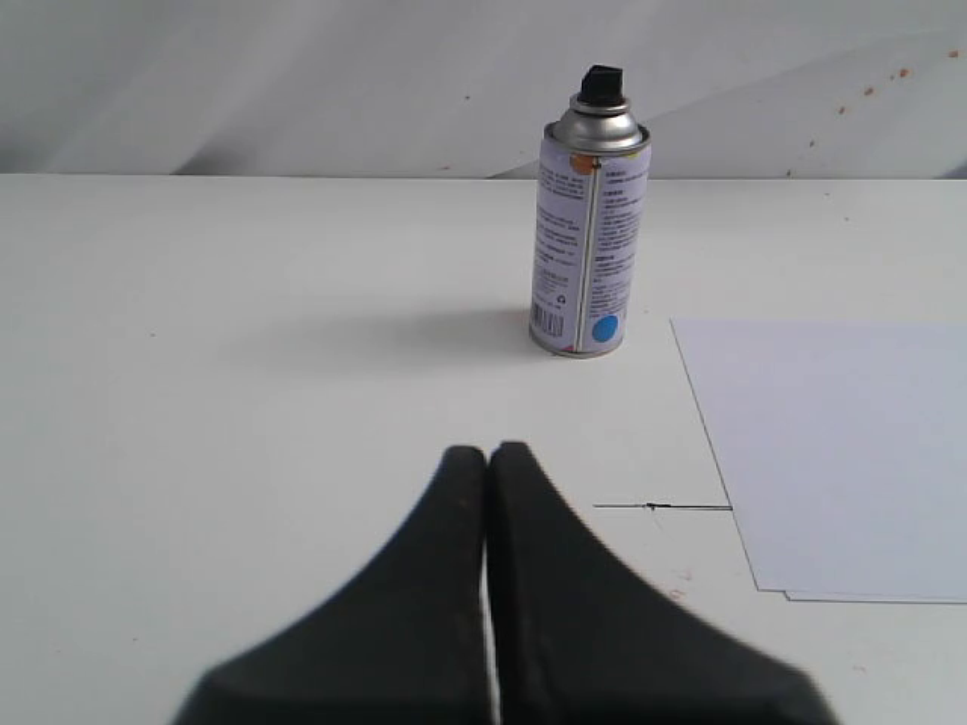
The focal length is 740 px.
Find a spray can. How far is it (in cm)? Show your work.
Pixel: (596, 151)
Endpoints: (565, 353), (608, 67)
Size in the image = sqrt((608 - 565)^2 + (353 - 67)^2) = 289 px
Actual size ≈ 16.5 cm
Distance from the camera = focal length * actual size / size in the image = 740 * 16.5 / 289 = 42.2 cm
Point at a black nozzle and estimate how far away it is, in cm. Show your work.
Pixel: (602, 82)
Endpoints: (600, 65), (600, 106)
Size in the image = 106 - 65 = 41 px
Actual size ≈ 2.1 cm
Distance from the camera = focal length * actual size / size in the image = 740 * 2.1 / 41 = 37.9 cm
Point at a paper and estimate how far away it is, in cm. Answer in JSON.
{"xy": [837, 422], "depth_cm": 40.5}
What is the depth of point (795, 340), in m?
0.469
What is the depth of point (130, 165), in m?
0.676
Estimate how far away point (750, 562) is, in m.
0.328
